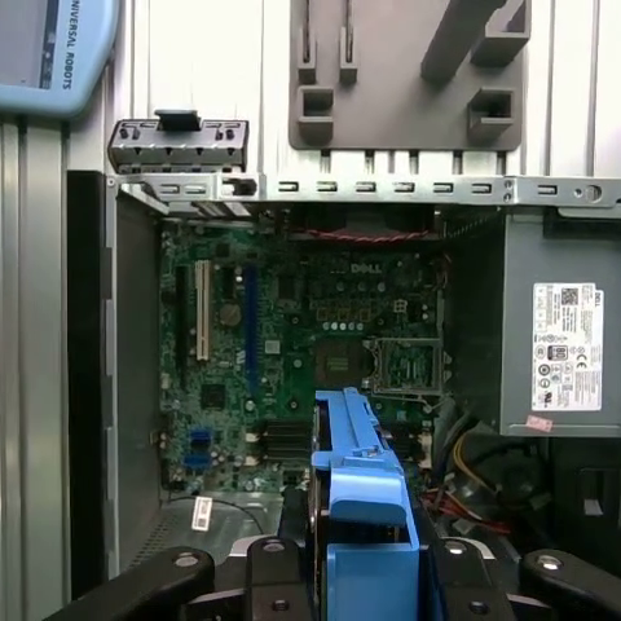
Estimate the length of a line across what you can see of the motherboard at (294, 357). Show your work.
Actual size ≈ 24.6 cm
Edge pixels: (161, 357), (445, 359)
Size in pixels = √((445 - 161)² + (359 - 357)²) = 284 px
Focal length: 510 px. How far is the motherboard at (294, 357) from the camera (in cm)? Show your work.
Distance = focal length × actual size / size in pixels = 510 × 24.6 / 284 = 44.2 cm
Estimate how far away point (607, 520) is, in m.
0.315
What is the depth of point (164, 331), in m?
0.453
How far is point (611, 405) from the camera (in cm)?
30.9
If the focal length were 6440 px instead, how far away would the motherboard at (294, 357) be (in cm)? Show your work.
Distance = focal length × actual size / size in pixels = 6440 × 24.6 / 284 = 557.8 cm
